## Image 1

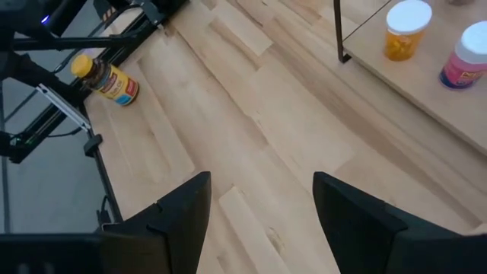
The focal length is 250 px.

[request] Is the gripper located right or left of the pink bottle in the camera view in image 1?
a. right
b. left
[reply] b
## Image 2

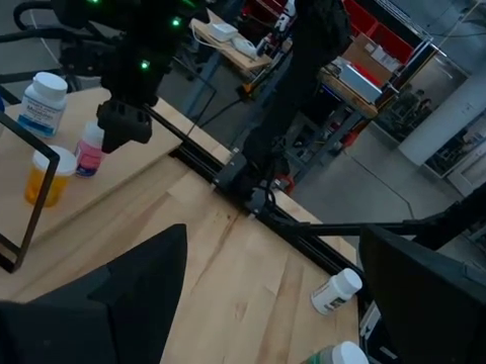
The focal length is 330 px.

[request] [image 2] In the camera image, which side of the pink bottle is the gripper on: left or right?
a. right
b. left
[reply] a
